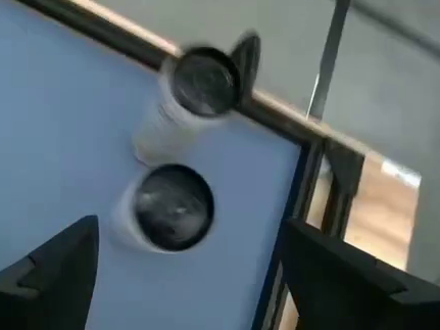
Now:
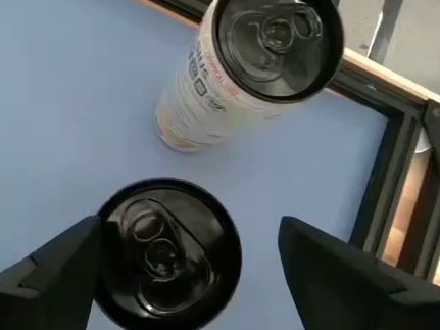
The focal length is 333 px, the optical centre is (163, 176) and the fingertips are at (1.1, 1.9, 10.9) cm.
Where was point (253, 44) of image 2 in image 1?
[192, 86]
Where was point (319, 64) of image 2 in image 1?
[230, 98]
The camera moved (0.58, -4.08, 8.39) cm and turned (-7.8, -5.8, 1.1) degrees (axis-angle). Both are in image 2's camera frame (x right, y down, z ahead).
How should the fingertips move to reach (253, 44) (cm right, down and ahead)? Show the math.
Match in image 1: (192, 86)
Lens distortion: small
Corrected for the turn = (192, 86) rotated by (7.8, 5.8, -1.1) degrees = (226, 33)
Parallax in x = 226 − 253 = -27 px
Pixels from centre = 226 − 163 = 63 px
Depth = (focal length × move right − pixels from centre × move ahead) ÷ parallax = (333 × 0.58 − 63 × 8.39) ÷ (-27) = (193.14 − 528.57) ÷ (-27) = -335.43 ÷ (-27) = 12.4 cm
Right of the camera = (x − centre x) × depth ÷ focal length = (253 − 163) × 12.4 ÷ 333 = 3.4 cm
Down from the camera = (y − centre y) × depth ÷ focal length = (44 − 176) × 12.4 ÷ 333 = -4.9 cm
From the fingertips = (right, down, depth) − fingertips = (3.4, -4.9, 12.4) − (1.1, 1.9, 10.9) = (2.3, -6.8, 1.5) cm
If I closed now, would that point be between the fingertips? no
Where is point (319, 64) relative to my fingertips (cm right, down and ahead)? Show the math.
Match in image 1: (230, 98)
Lens distortion: small
Corrected for the turn = (230, 98) rotated by (7.8, 5.8, -1.1) degrees = (268, 44)
Parallax in x = 268 − 319 = -51 px
Pixels from centre = 268 − 163 = 105 px
Depth = (focal length × move right − pixels from centre × move ahead) ÷ parallax = (333 × 0.58 − 105 × 8.39) ÷ (-51) = (193.14 − 880.95) ÷ (-51) = -687.81 ÷ (-51) = 13.5 cm
Right of the camera = (x − centre x) × depth ÷ focal length = (319 − 163) × 13.5 ÷ 333 = 6.3 cm
Down from the camera = (y − centre y) × depth ÷ focal length = (64 − 176) × 13.5 ÷ 333 = -4.5 cm
From the fingertips = (right, down, depth) − fingertips = (6.3, -4.5, 13.5) − (1.1, 1.9, 10.9) = (5.2, -6.4, 2.6) cm
If I closed now, would that point be between the fingertips? no
